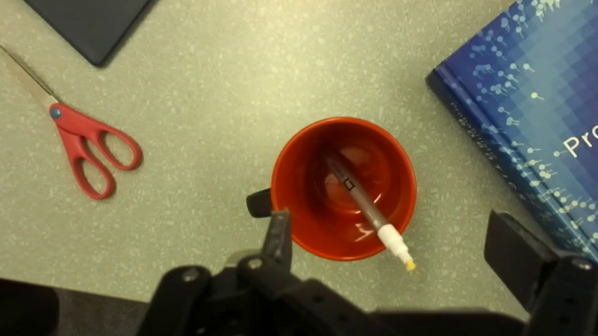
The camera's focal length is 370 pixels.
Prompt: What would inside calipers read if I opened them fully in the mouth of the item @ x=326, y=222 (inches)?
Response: 3.2

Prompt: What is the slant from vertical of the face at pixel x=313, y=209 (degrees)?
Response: 8

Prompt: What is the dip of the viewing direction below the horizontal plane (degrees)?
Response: 76

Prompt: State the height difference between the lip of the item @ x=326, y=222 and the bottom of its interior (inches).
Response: 3.2

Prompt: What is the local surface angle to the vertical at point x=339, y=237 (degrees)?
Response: 4

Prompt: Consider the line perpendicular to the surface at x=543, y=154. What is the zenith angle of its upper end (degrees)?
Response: 0

